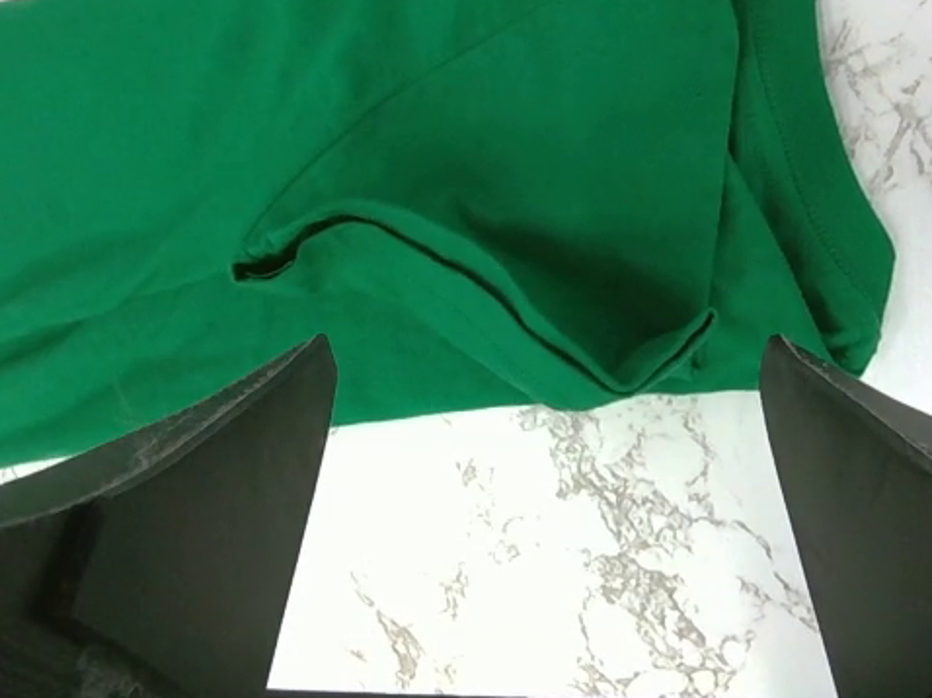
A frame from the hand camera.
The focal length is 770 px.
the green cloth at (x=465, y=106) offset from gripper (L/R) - left by 2.6 cm
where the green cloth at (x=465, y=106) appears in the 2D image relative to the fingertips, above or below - above
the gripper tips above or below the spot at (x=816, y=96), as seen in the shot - below
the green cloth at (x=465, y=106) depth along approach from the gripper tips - 11.2 cm
